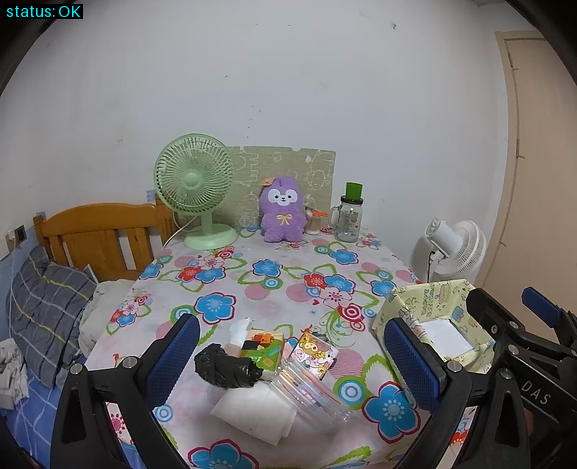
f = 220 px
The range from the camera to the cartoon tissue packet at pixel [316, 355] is 24.9 cm.
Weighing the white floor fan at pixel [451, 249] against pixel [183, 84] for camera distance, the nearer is pixel [183, 84].
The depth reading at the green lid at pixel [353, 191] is 63.3 cm.
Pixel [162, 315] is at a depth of 35.1 cm.
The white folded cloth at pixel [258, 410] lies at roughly 20.8 cm from the camera.
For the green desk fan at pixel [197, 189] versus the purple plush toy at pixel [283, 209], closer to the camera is the green desk fan.
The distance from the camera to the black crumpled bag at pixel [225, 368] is 22.4 cm.
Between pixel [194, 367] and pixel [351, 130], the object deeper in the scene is pixel [351, 130].
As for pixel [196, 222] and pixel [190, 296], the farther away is pixel [196, 222].
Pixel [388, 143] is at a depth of 69.1 cm.
